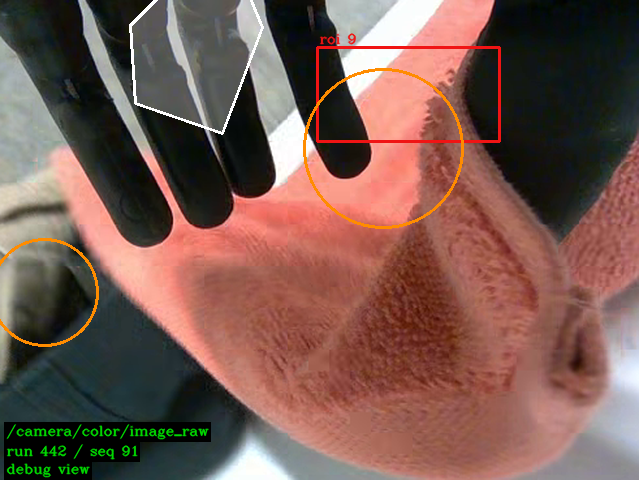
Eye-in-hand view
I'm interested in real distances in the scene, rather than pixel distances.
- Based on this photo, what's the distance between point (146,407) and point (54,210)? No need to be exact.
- 134 millimetres
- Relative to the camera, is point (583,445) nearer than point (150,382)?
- yep
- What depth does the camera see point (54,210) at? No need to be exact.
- 270 millimetres
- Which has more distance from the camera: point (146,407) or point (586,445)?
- point (146,407)
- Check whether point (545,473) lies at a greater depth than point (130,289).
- nope
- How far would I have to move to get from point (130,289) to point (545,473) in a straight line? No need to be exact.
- 150 millimetres
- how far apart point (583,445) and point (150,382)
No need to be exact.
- 148 millimetres
